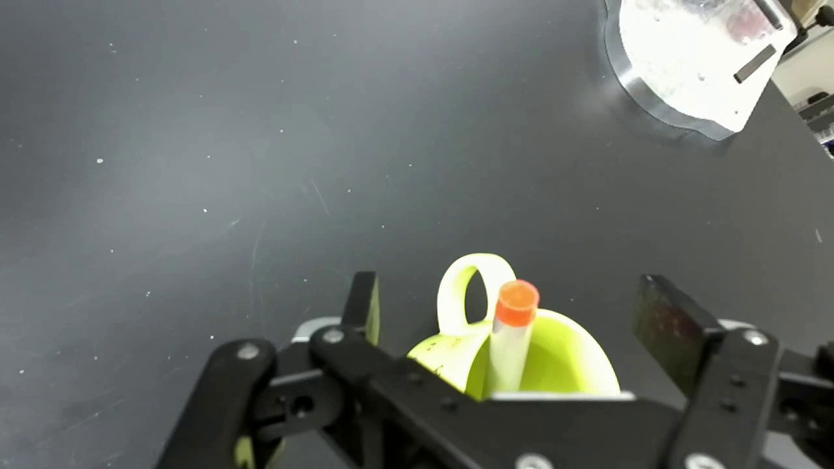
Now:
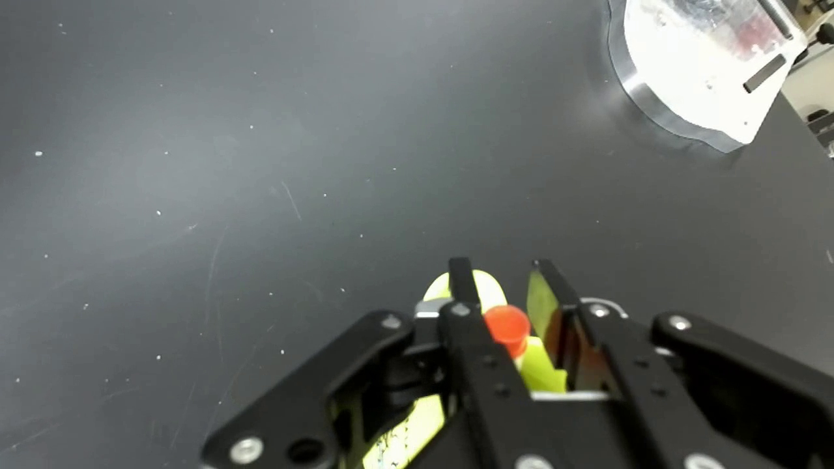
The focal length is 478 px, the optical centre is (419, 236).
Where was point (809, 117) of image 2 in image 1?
[809, 100]
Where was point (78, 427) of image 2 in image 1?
[148, 398]
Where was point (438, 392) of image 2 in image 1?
on the gripper
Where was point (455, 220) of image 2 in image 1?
[466, 210]
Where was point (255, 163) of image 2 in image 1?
[286, 163]
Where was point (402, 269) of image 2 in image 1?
[421, 256]
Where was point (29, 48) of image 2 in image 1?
[85, 66]
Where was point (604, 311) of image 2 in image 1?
on the gripper
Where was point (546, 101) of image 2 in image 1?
[548, 98]
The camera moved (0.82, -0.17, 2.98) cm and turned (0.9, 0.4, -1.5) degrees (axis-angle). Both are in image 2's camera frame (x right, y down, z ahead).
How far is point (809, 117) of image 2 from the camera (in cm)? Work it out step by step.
Same point in image 1: (809, 100)
Lens distortion: small
With the camera's turn undone = (809, 100) rotated by (-0.9, -0.4, 1.5) degrees = (805, 119)
Shift in x = 805 − 809 = -4 px, too small to triangulate
Depth ≈ 177.6 cm
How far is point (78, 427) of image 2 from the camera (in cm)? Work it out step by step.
Same point in image 1: (148, 398)
Lens distortion: small
With the camera's turn undone = (148, 398) rotated by (-0.9, -0.4, 1.5) degrees = (138, 400)
Shift in x = 138 − 78 = 60 px
Pixels from centre = 138 − 419 = -281 px
Depth = (focal length × move right − pixels from centre × move ahead) / shift = (478 × 0.82 − (-281) × 2.98) / 60 = (391.96 − (-837.38)) / 60 = 1229.34 / 60 = 20.5 cm
